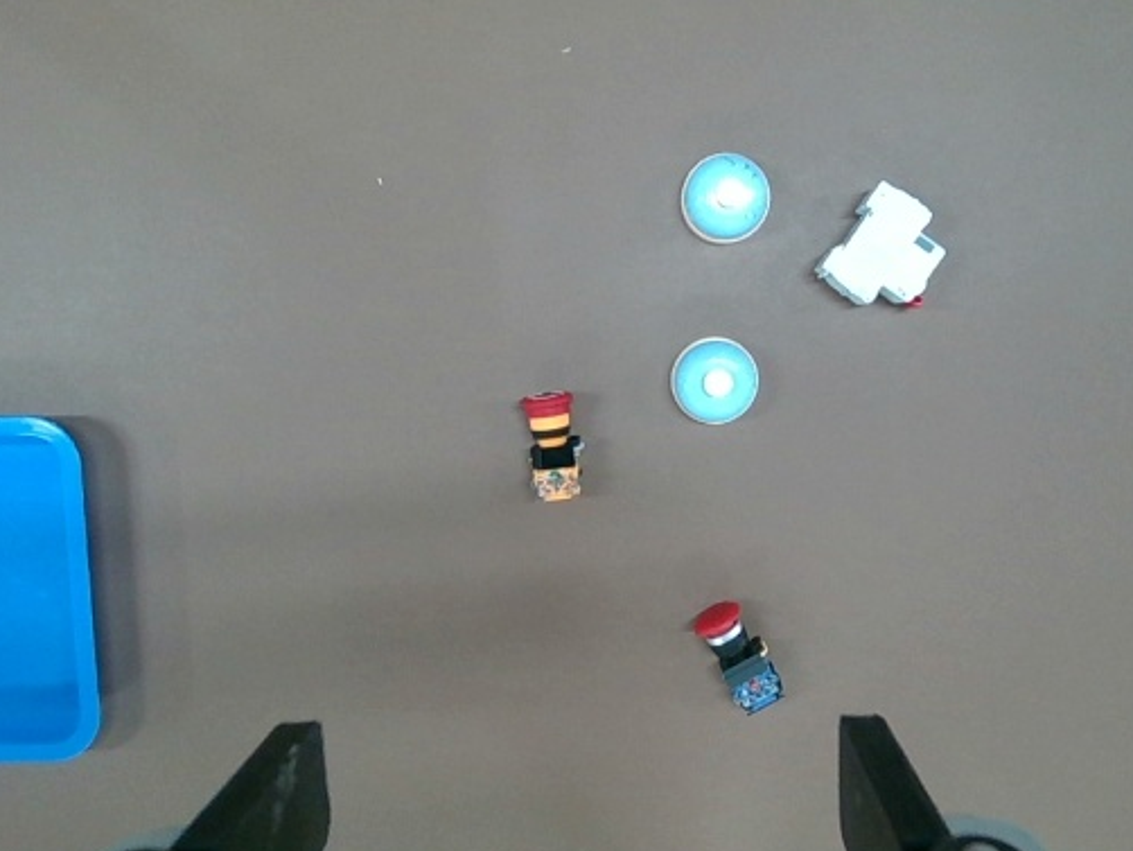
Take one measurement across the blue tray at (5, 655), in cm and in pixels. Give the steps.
Physical span ≈ 26.0 cm
Opposite edges: (5, 418), (5, 759)
Apparent span = 759 - 418 = 341 px
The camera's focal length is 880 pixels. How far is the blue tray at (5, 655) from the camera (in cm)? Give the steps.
Depth = focal length · physical span / apparent span = 880 · 26.0 / 341 = 67.1 cm
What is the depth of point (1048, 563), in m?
0.660
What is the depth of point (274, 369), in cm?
66.1
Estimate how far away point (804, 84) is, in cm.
63.3
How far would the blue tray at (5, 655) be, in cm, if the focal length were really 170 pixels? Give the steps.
Depth = focal length · physical span / apparent span = 170 · 26.0 / 341 = 13.0 cm
